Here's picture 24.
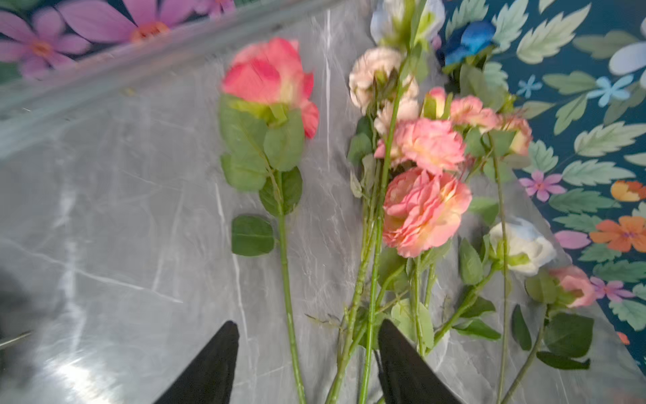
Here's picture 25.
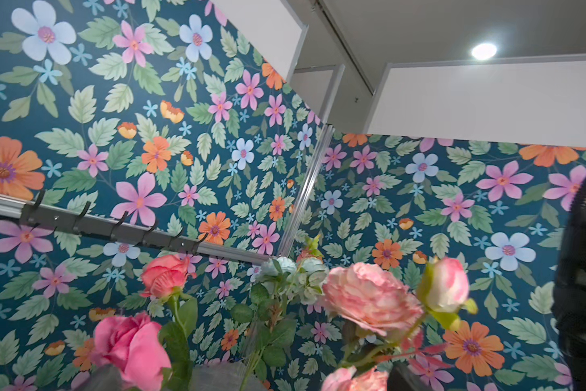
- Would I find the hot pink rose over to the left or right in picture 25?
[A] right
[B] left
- B
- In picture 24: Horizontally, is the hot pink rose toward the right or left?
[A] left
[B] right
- B
